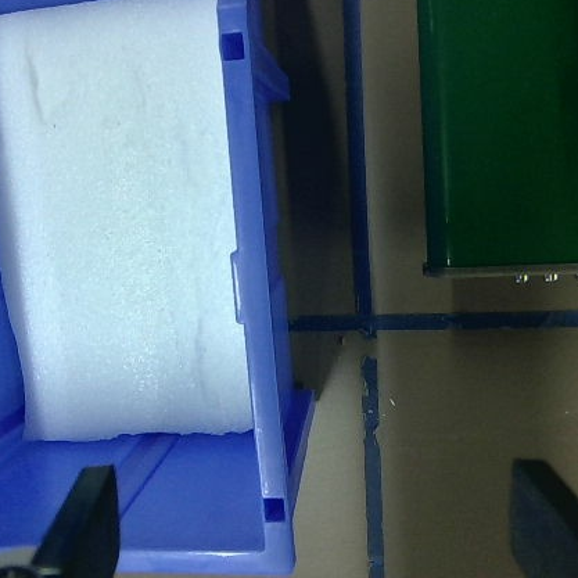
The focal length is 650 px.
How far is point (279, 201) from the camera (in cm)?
39.1
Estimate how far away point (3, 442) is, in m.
0.39
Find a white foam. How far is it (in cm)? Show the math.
Position in the image: (103, 93)
Opposite edges: (93, 4), (127, 432)
Span in the image = sqrt((127 - 93)^2 + (432 - 4)^2) = 429 px
True span ≈ 25.3 cm
Distance from the camera = focal length * true span / span in the image = 650 * 25.3 / 429 = 38.3 cm
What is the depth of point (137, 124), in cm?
36.8
